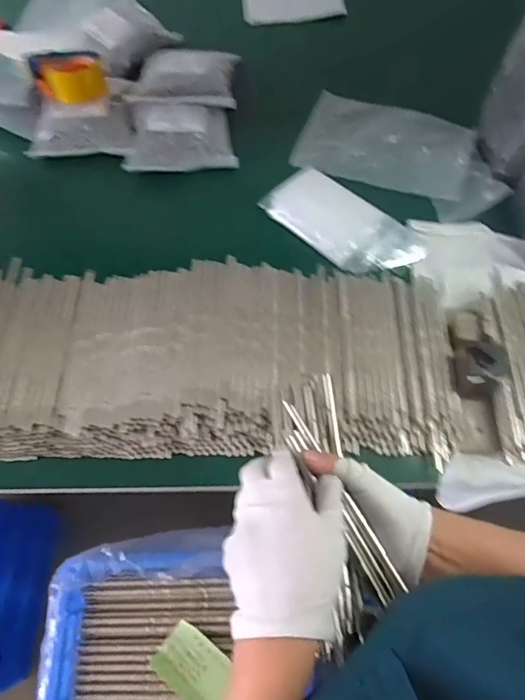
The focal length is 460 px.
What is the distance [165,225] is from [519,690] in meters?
0.673

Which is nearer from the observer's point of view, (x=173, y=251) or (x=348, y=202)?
(x=173, y=251)

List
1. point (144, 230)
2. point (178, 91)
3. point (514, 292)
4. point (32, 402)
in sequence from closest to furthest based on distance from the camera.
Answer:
point (32, 402)
point (514, 292)
point (144, 230)
point (178, 91)

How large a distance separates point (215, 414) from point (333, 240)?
1.094ft

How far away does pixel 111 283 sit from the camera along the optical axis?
2.097 ft

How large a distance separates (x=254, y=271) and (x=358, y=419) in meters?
0.245

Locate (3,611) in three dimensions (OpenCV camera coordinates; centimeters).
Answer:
(-56.4, 56.9, 100.8)

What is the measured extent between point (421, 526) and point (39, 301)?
1.756 ft

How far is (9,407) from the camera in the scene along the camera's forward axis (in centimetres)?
56.8

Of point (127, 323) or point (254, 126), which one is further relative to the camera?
point (254, 126)

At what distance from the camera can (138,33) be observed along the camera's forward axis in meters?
0.874

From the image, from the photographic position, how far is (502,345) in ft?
2.011

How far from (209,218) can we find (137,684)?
632mm

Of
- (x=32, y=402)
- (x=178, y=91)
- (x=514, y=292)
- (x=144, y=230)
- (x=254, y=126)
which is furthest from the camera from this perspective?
(x=254, y=126)

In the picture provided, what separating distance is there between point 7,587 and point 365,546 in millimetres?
1021

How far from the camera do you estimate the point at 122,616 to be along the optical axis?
0.587 meters

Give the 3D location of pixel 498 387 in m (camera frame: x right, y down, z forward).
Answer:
(0.304, 0.048, 0.596)

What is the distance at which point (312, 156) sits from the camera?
79.7 centimetres

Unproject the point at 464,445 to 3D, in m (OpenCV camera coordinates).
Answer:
(0.261, 0.124, 0.599)

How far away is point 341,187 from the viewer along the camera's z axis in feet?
2.486

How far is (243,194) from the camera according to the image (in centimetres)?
76.6

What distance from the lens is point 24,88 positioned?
0.851 meters
